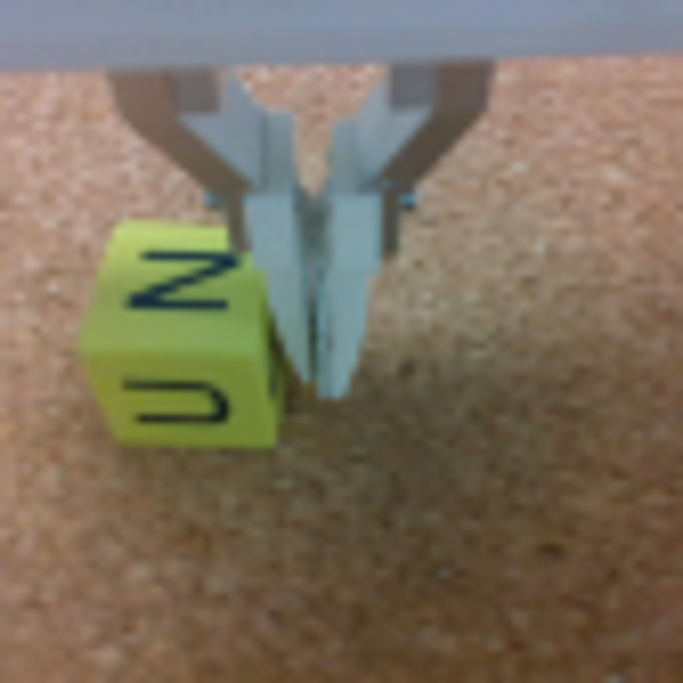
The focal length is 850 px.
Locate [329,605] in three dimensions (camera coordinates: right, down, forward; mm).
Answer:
(-4, 50, 164)

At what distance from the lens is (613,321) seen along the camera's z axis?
205 millimetres

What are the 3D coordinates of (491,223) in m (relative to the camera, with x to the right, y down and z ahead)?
(0.037, -0.031, 0.225)

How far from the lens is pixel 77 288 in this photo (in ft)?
0.689

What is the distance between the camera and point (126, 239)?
18.2 centimetres

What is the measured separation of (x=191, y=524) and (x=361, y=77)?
14.8cm

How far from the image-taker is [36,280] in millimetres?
212

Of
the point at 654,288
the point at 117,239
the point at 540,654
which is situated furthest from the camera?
the point at 654,288

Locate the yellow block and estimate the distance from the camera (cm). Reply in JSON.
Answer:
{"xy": [199, 337], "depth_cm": 17.0}

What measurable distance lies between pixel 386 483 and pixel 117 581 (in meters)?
0.056

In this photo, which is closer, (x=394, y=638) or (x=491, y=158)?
(x=394, y=638)

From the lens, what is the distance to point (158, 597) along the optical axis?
164 mm

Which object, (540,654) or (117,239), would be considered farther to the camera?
(117,239)

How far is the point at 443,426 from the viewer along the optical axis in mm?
188

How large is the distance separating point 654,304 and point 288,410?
92 mm

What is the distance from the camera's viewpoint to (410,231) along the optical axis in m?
0.224

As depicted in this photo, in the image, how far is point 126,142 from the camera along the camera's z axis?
0.244 m

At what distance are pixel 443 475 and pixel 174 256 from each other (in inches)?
2.87
